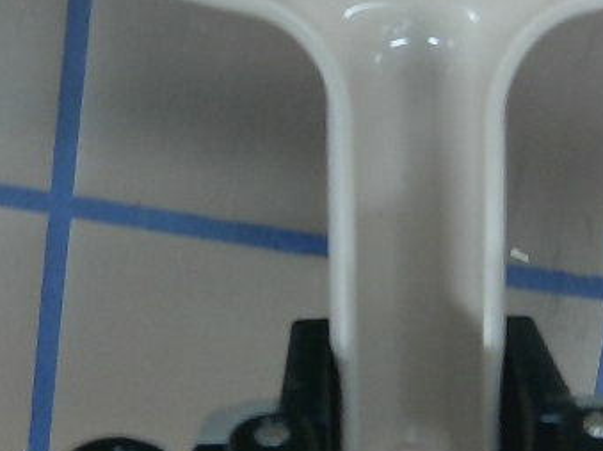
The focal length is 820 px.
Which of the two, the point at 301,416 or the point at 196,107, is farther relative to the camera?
the point at 196,107

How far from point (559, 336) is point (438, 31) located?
9.05 inches

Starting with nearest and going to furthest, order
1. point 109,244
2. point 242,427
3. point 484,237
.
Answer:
point 242,427
point 484,237
point 109,244

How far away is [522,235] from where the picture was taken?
0.34 m

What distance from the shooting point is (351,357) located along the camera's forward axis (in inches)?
5.82

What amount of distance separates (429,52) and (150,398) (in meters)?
0.26

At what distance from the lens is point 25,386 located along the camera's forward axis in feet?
1.25

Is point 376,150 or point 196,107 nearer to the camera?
point 376,150

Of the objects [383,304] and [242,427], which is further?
[383,304]

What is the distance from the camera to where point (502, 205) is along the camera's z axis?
148 millimetres

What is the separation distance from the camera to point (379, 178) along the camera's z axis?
15.2 cm

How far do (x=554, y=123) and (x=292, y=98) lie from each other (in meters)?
0.11

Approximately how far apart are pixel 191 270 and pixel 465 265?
0.753 feet

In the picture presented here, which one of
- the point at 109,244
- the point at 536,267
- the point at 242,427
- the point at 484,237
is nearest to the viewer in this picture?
the point at 242,427

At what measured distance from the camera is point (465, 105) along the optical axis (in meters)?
0.15

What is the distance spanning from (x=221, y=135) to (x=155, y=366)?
107 mm

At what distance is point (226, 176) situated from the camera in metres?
0.36

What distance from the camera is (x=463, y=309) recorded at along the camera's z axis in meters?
0.15

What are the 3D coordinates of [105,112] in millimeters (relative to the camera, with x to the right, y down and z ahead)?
(-85, -49, 363)

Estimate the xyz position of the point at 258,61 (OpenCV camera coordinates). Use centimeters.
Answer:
(-1.8, -7.0, 35.1)

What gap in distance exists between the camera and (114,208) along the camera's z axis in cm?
36.8

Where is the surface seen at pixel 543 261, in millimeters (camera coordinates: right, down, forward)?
(103, 16, 345)
